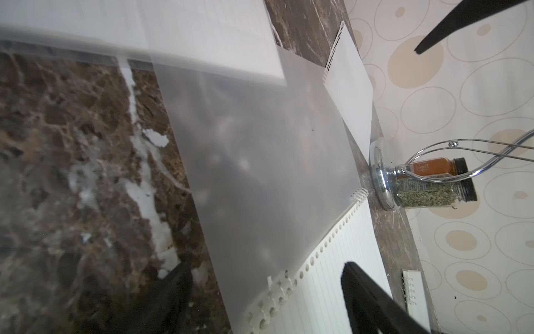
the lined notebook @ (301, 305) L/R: right
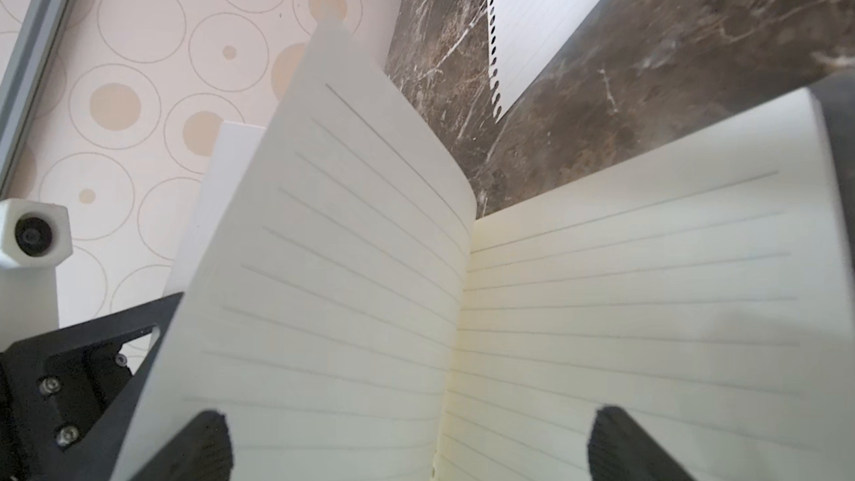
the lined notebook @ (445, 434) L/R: right
